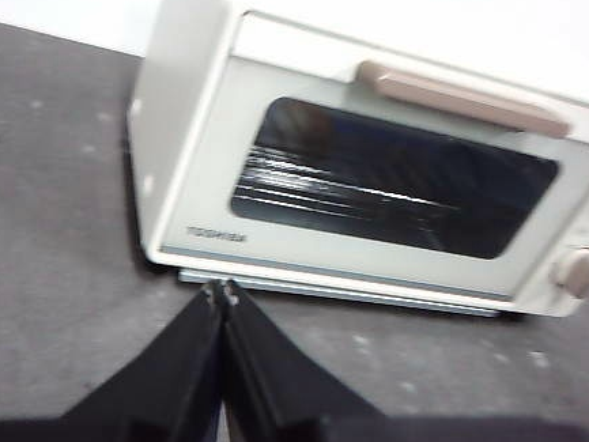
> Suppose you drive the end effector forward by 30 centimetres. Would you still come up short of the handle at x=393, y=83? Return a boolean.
false
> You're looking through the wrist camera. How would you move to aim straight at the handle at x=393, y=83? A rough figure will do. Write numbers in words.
nine centimetres right, then zero centimetres up
